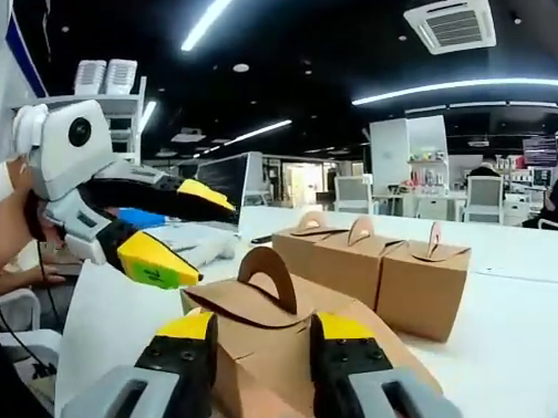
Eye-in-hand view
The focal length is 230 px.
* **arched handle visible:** yes
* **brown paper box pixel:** 261,352
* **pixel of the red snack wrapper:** red snack wrapper not visible
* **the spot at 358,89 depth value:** 3.3 m
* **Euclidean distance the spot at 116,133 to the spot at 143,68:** 1.0 m
